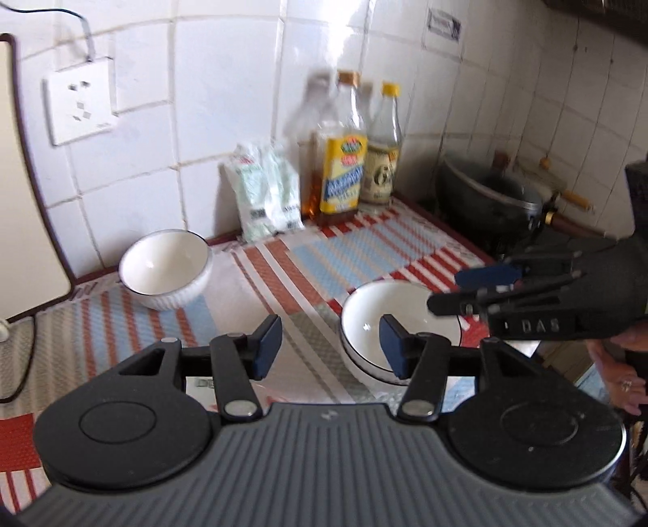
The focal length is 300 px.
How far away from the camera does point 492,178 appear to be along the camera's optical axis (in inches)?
21.86

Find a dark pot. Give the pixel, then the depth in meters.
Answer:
(490, 199), 0.515 meters

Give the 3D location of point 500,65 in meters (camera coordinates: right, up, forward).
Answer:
(0.505, 0.535, 0.649)

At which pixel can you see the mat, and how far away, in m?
(284, 260), 0.448 m

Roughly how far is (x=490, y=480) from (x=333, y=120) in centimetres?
47.6

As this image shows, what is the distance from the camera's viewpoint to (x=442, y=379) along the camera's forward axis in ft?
0.230

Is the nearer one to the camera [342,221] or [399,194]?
[342,221]

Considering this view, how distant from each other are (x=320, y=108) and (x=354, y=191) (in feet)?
0.501

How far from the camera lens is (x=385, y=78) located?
486 millimetres

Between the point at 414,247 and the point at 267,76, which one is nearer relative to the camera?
the point at 267,76

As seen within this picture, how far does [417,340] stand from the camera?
0.103 m

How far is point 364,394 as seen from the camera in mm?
295

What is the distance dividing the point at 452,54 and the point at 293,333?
0.655 m

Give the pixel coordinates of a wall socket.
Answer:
(79, 106)

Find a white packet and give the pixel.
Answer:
(265, 191)

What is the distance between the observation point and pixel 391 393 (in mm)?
297

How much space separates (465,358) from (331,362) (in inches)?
10.07

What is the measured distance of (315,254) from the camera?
0.466 m

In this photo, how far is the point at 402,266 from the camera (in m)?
0.470

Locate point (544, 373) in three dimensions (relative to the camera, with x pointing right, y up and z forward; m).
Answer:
(0.061, -0.034, 0.063)

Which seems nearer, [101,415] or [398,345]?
[101,415]
